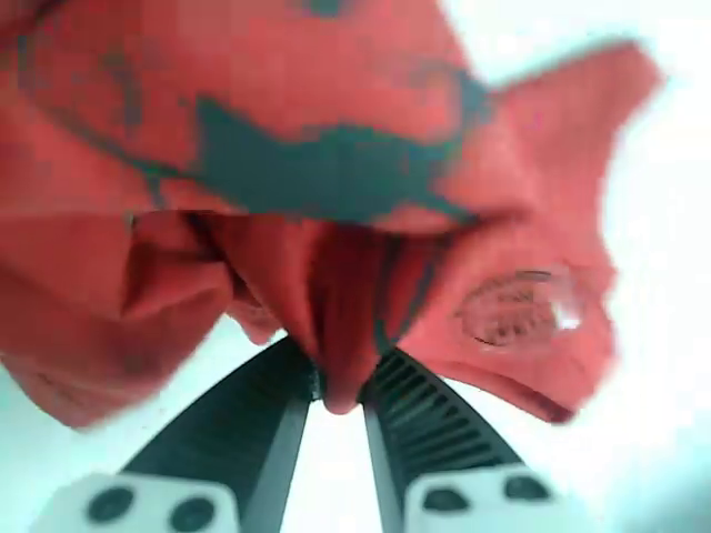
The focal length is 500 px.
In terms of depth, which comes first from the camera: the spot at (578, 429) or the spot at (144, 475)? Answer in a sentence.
The spot at (144, 475) is nearer the lens.

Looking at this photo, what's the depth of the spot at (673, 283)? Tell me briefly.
17.5 centimeters.

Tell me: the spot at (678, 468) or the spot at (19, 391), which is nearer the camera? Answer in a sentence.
The spot at (19, 391) is closest.

